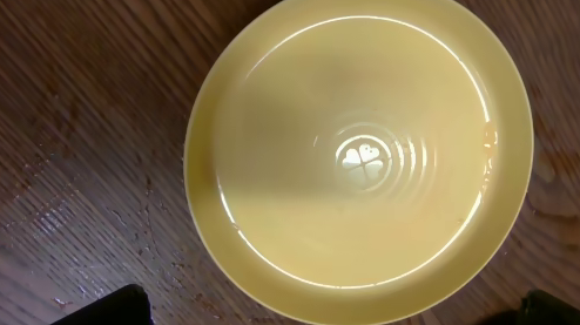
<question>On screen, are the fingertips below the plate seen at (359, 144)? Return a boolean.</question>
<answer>True.</answer>
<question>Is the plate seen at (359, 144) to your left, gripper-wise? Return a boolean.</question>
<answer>False</answer>
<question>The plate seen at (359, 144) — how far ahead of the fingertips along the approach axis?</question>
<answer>0.135 metres along the approach axis.</answer>
